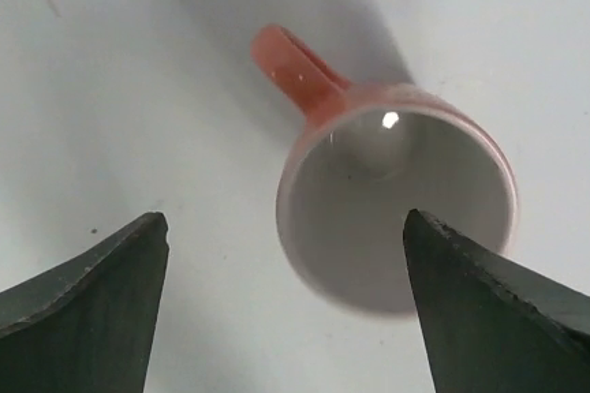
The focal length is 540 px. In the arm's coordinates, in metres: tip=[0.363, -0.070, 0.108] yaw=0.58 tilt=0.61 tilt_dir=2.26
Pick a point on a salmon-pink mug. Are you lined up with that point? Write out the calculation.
Salmon-pink mug: at (384, 150)
Going straight down, the gripper lands at: (286, 215)
Offset right in the image: about 0.036 m
Offset up in the image: about -0.003 m
Image right, in the arm's axes = (cos(yaw), sin(yaw)) = (cos(0.58), sin(0.58)) = (0.836, 0.548)
Image up, in the arm's axes = (-sin(yaw), cos(yaw)) = (-0.548, 0.836)
Move = offset right * image right + offset up * image up = 0.036 * (0.836, 0.548) + (-0.003) * (-0.548, 0.836) = (0.032, 0.017) m
Goal = tip + move = (0.363, -0.070) + (0.032, 0.017) = (0.395, -0.053) m
Distance to move = sqrt(0.032^2 + 0.017^2) = 0.036 m
Lined up (within 0.02 m)? 0.036 >= 0.02, so no
